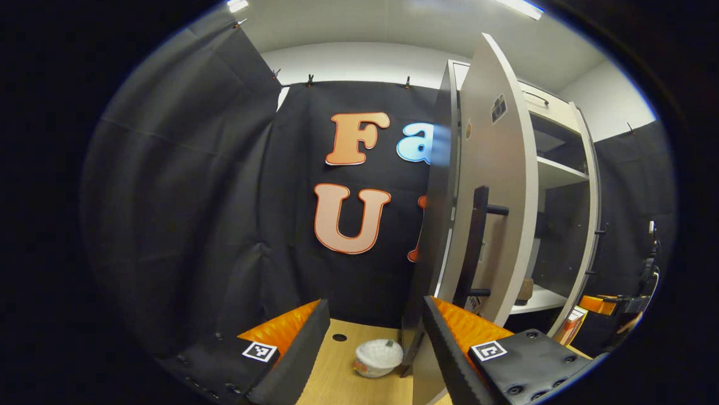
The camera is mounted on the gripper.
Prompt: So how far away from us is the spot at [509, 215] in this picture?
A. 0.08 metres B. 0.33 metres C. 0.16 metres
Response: C.

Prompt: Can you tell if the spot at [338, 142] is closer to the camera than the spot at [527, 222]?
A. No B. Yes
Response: A.

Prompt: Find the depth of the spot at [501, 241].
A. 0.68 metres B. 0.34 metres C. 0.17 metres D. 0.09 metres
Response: C.

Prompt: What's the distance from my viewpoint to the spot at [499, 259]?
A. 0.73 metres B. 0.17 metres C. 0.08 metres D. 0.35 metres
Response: B.

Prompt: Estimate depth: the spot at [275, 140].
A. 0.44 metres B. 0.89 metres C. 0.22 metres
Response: B.

